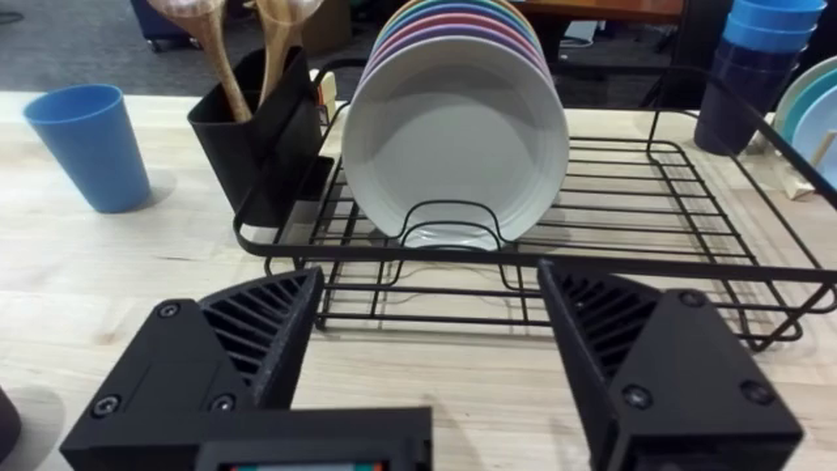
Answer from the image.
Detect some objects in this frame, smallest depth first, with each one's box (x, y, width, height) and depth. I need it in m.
- purple plate: [360, 24, 192, 60]; 0.354 m
- black utensil holder: [188, 47, 145, 181]; 0.356 m
- white plate: [343, 37, 226, 213]; 0.379 m
- blue plastic cup: [24, 85, 126, 128]; 0.401 m
- light blue plate: [779, 69, 58, 74]; 0.453 m
- black wire dish rack: [234, 65, 603, 287]; 0.458 m
- white plate: [773, 56, 64, 76]; 0.467 m
- blue plastic cup: [722, 14, 94, 40]; 0.475 m
- dark blue cup: [717, 38, 90, 33]; 0.477 m
- dark blue cup: [694, 54, 104, 102]; 0.525 m

